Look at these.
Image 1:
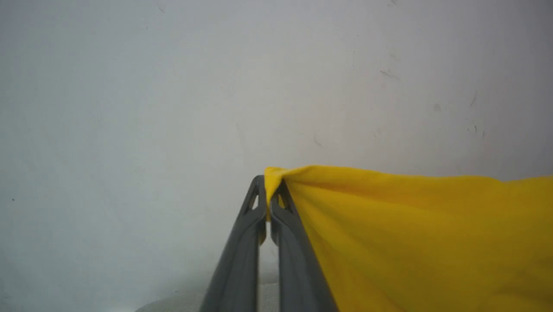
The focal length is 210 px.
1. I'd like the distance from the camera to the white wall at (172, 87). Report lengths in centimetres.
Around 33.9 centimetres.
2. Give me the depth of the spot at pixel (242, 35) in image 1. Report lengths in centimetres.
Looks like 30.7 centimetres.
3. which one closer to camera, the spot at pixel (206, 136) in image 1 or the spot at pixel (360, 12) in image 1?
the spot at pixel (360, 12) in image 1
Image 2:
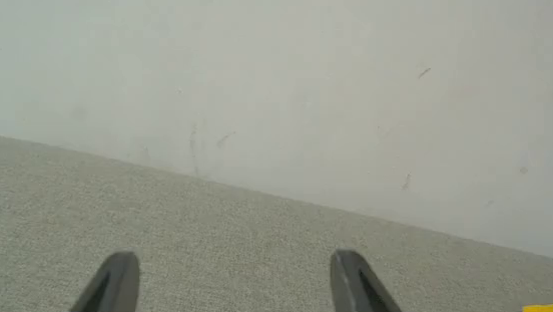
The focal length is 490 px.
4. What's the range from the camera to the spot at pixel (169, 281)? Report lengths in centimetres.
29.6 centimetres, roughly.
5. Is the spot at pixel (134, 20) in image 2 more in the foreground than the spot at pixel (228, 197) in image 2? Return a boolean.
false
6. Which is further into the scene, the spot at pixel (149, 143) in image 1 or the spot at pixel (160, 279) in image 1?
The spot at pixel (160, 279) in image 1 is the more distant one.
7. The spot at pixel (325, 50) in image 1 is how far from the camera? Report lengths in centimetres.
It's about 30.9 centimetres away.
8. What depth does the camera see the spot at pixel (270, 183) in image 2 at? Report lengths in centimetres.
Estimated at 62.5 centimetres.
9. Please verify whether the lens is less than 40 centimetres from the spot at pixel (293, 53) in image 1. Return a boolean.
true
